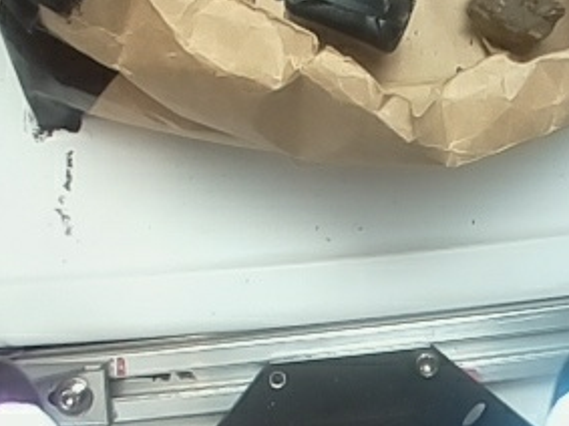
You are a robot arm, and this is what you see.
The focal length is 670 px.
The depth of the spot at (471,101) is 0.171 meters.
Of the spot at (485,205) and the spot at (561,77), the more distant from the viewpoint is the spot at (485,205).
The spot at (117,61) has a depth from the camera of 0.182 meters.
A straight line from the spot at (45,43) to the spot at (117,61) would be 0.030 meters long.
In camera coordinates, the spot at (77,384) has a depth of 0.279 meters.
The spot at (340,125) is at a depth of 0.177 meters.
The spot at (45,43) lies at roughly 0.196 meters from the camera.
